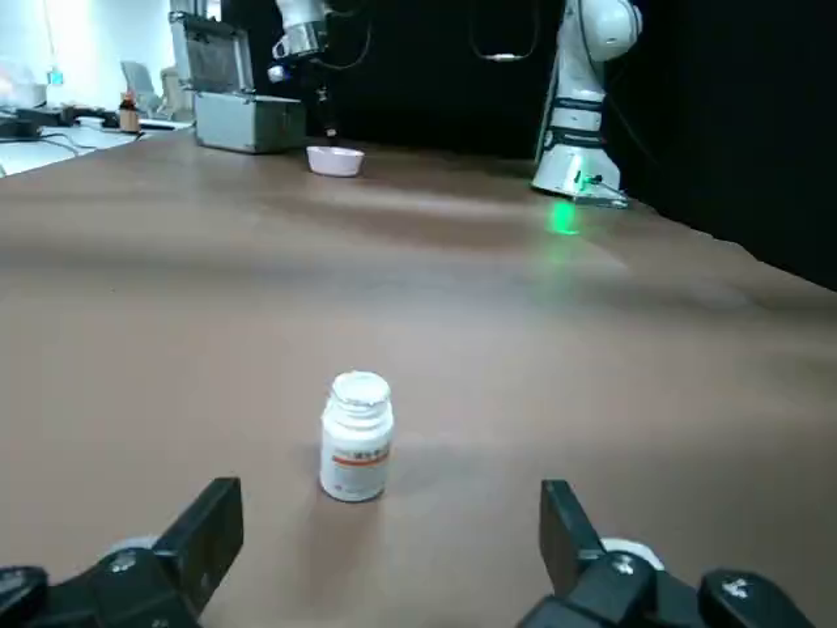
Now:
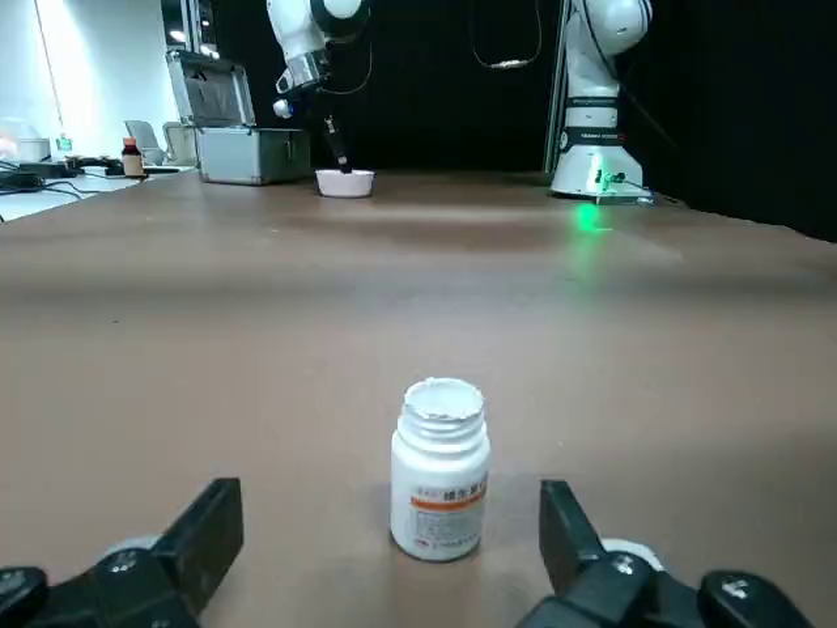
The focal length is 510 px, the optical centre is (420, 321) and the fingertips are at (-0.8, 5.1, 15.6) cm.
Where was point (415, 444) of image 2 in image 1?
[337, 419]
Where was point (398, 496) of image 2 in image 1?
[324, 454]
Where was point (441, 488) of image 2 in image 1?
[353, 451]
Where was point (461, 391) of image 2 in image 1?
[373, 383]
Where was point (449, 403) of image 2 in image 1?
[363, 392]
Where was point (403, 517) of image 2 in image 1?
[327, 469]
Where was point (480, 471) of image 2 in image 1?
[382, 441]
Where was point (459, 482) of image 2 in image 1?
[365, 447]
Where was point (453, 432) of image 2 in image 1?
[363, 412]
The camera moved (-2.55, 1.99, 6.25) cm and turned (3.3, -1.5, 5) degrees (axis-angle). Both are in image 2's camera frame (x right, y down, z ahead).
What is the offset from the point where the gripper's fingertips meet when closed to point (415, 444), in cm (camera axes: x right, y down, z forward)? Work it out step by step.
In image 1: (337, 419)
Lens distortion: small
With the camera's turn undone = (337, 419) rotated by (-3.3, 1.5, -5) degrees = (360, 456)
Disparity in x = 360 - 415 = -55 px
Pixels from centre = 360 - 420 = -60 px
Depth = (focal length * move right - pixels from centre * move ahead) / disparity = (510 * (-2.55) - (-60) * 6.25) / (-55) = (-1300.5 - (-375)) / (-55) = -925.5 / (-55) = 16.8 cm
Right of the camera = (x - centre x) * depth / focal length = (415 - 420) * 16.8 / 510 = -0.2 cm
Down from the camera = (y - centre y) * depth / focal length = (444 - 321) * 16.8 / 510 = 4.1 cm
Offset = (right, down, depth) - fingertips = (-0.2, 4.1, 16.8) - (-0.8, 5.1, 15.6) = (0.6, -1.0, 1.2) cm
Would closing now pinch that exact spot? maybe
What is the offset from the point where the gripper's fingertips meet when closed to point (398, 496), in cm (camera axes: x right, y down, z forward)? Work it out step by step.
In image 1: (324, 454)
Lens distortion: small
With the camera's turn undone = (324, 454) rotated by (-3.3, 1.5, -5) degrees = (350, 493)
Disparity in x = 350 - 398 = -48 px
Pixels from centre = 350 - 420 = -70 px
Depth = (focal length * move right - pixels from centre * move ahead) / disparity = (510 * (-2.55) - (-70) * 6.25) / (-48) = (-1300.5 - (-437.5)) / (-48) = -863 / (-48) = 18.0 cm
Right of the camera = (x - centre x) * depth / focal length = (398 - 420) * 18.0 / 510 = -0.8 cm
Down from the camera = (y - centre y) * depth / focal length = (496 - 321) * 18.0 / 510 = 6.2 cm
Offset = (right, down, depth) - fingertips = (-0.8, 6.2, 18.0) - (-0.8, 5.1, 15.6) = (0.0, 1.1, 2.4) cm
Would closing now pinch that exact spot? no
